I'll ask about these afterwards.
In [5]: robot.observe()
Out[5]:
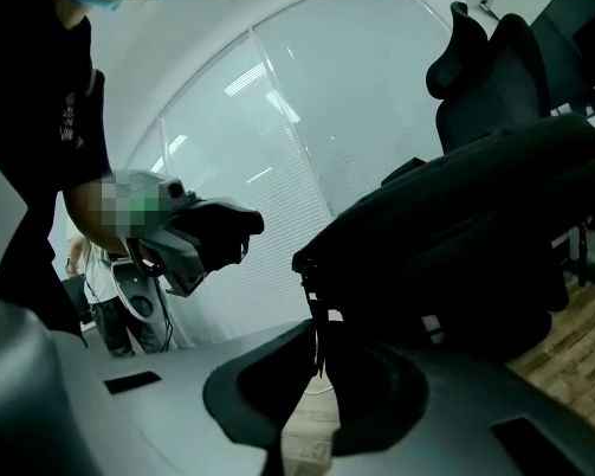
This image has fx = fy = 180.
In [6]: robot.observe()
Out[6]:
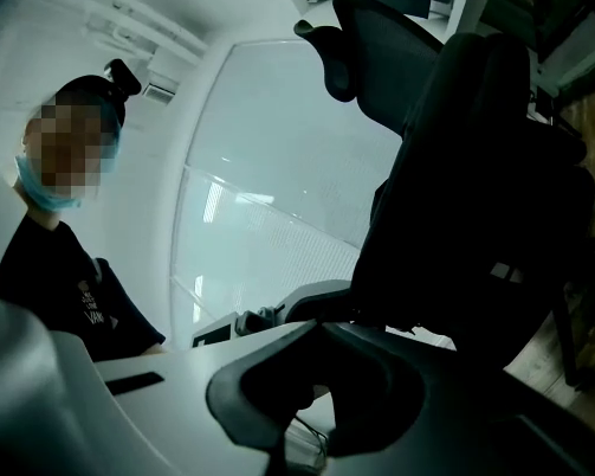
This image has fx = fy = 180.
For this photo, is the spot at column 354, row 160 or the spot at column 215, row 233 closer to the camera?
The spot at column 354, row 160
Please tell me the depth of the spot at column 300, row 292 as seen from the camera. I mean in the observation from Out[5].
Approx. 111.3 cm
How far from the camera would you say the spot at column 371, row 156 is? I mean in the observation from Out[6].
Approx. 85.2 cm
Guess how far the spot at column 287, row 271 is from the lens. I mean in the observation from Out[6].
Approx. 118.4 cm
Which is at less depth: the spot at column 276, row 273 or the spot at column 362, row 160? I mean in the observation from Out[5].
The spot at column 362, row 160
